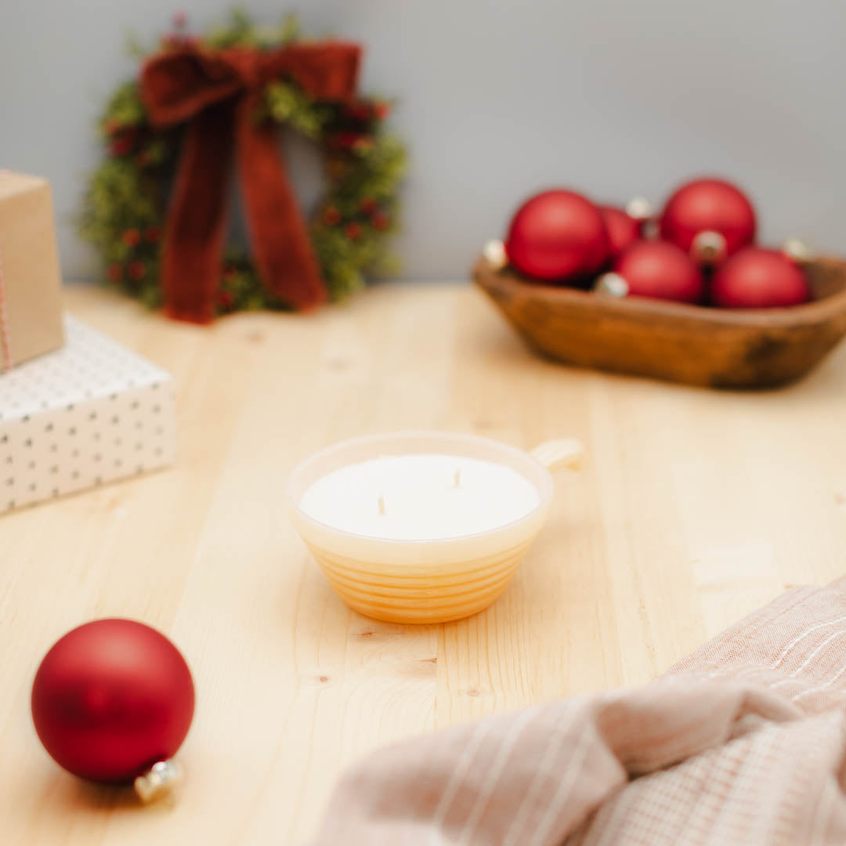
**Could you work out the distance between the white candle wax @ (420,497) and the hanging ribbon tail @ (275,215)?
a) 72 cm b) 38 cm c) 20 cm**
b)

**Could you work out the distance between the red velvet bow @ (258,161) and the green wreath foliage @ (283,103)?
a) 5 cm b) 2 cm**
a)

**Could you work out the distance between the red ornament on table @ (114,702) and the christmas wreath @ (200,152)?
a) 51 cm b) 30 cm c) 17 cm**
a)

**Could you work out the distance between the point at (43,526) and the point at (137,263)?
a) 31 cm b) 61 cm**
a)

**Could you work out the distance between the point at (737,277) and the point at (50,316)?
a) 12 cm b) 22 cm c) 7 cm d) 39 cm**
d)

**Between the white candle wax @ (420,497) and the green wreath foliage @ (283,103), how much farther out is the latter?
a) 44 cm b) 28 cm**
b)

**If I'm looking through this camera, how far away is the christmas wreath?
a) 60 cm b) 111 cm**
b)

